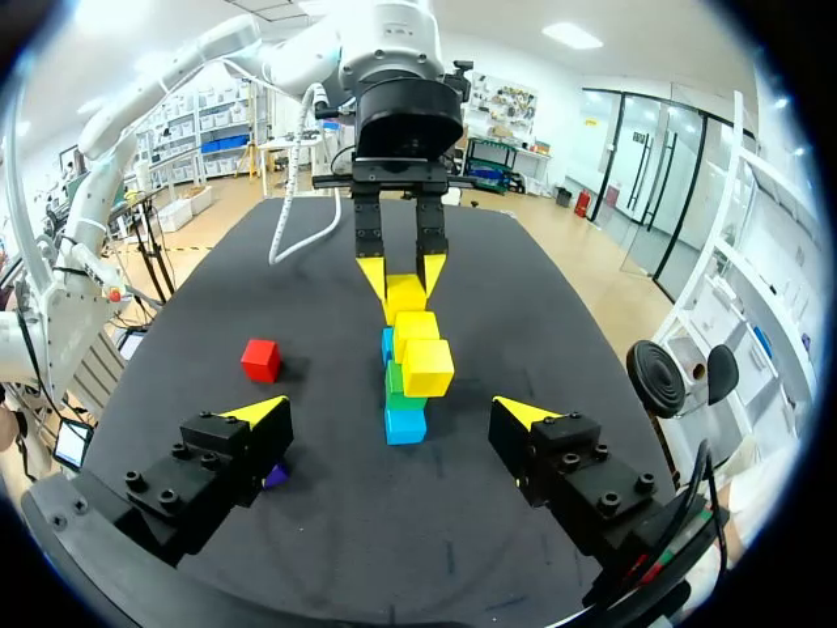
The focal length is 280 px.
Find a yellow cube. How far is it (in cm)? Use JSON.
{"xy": [428, 360], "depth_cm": 18.1}
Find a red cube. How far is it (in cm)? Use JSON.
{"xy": [259, 360], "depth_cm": 23.3}
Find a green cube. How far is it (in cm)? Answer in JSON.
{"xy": [396, 402], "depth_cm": 20.4}
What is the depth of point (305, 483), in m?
0.178
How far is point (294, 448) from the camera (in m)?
0.201
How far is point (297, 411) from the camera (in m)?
0.229
